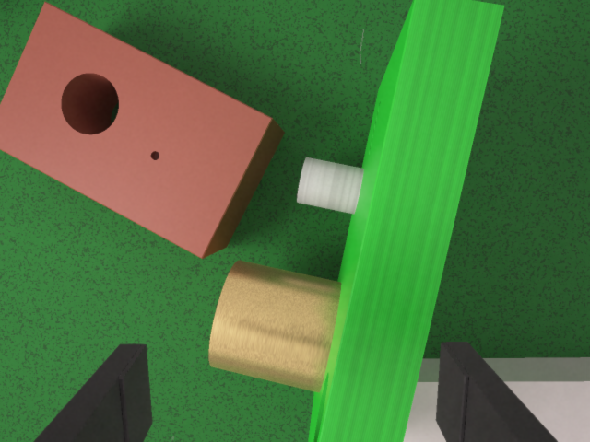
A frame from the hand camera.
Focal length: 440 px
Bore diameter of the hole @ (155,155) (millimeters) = 4 mm
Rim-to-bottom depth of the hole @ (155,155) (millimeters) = 4 mm
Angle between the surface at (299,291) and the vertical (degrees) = 34 degrees
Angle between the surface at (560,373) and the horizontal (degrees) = 90 degrees
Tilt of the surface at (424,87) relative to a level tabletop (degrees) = 0 degrees
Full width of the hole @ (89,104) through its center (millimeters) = 28 mm
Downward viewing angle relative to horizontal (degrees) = 83 degrees
